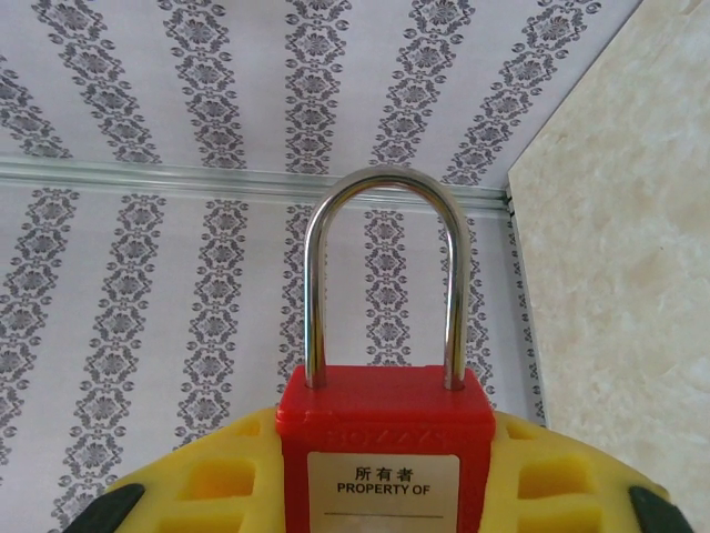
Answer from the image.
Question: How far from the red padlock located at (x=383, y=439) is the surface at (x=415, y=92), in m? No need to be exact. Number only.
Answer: 0.58

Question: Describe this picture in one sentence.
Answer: A red padlock with a shiny metal shackle and a label is held between yellow gripper fingers, in front of surfaces with a grey floral striped pattern and a beige marbled surface on the right.

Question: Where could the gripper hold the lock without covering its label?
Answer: By the sides of its body.

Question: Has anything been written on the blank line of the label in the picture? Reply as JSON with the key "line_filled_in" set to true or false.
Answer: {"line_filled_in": false}

